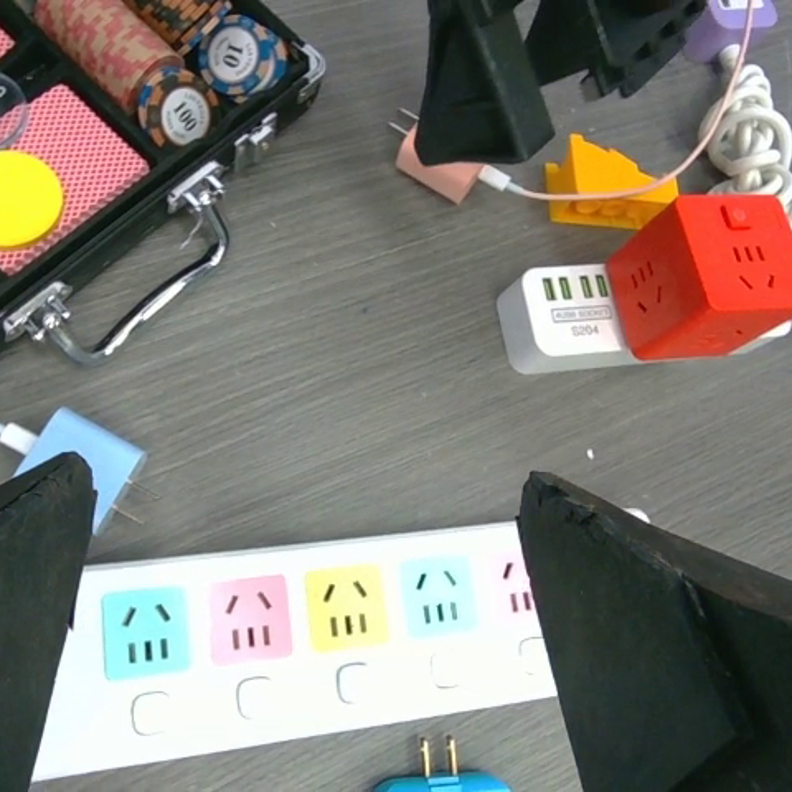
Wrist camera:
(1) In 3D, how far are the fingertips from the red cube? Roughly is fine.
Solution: It's 25 cm.
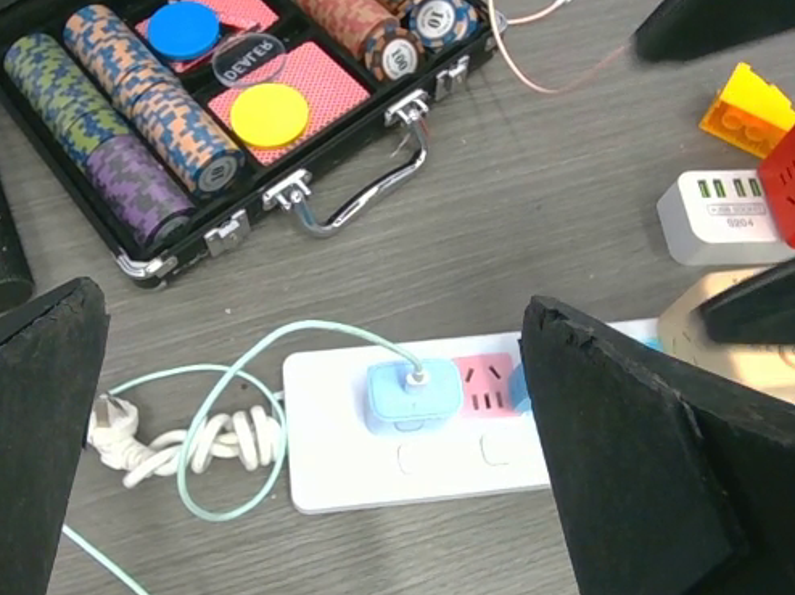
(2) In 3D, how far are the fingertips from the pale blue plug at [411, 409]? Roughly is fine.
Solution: It's 18 cm.
